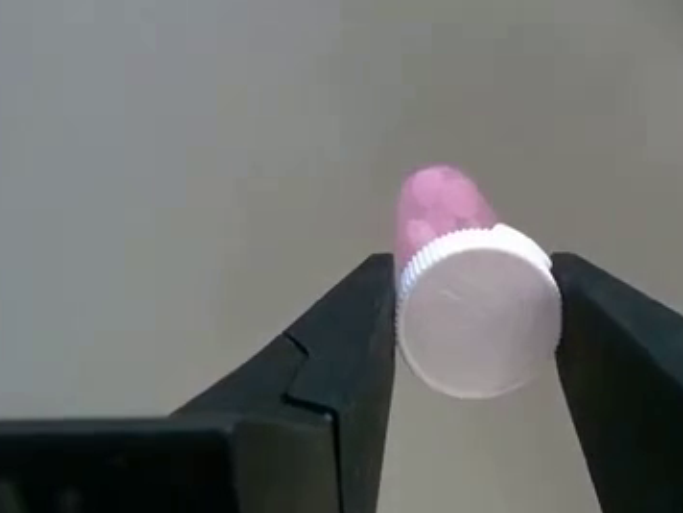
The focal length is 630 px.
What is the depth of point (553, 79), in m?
0.21
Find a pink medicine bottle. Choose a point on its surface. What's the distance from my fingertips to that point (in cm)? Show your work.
Where the fingertips would meet: pixel (490, 292), depth ≈ 10.9 cm
Pink medicine bottle: pixel (461, 291), depth ≈ 8.9 cm
Forward = object depth - fingertip depth = 8.9 - 10.9 = -2.0 cm
Right of the fingertips ≈ -0.6 cm
Down from the fingertips ≈ -0.4 cm
Total distance = √(forward² + right² + down²) = √((-2.0)² + (-0.6)² + (-0.4)²) = 2.1 cm
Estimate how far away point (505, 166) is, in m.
0.20
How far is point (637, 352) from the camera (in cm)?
7.2
